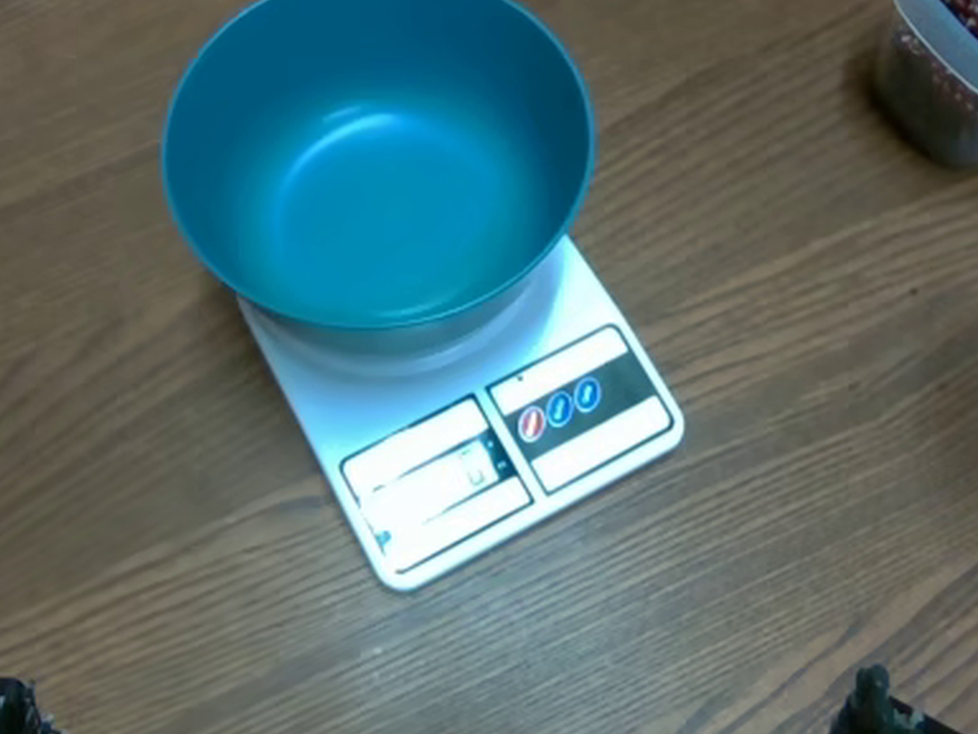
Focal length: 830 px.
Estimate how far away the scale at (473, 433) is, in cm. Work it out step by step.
Real size ≈ 15.1 cm
Opposite edges: (315, 451), (610, 301)
Size in pixels = √((610 − 315)² + (451 − 301)²) = 331 px
Depth = focal length × real size / size in pixels = 830 × 15.1 / 331 = 37.9 cm
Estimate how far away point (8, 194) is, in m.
0.44
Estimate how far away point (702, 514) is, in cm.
37.0
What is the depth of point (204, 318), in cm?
40.9
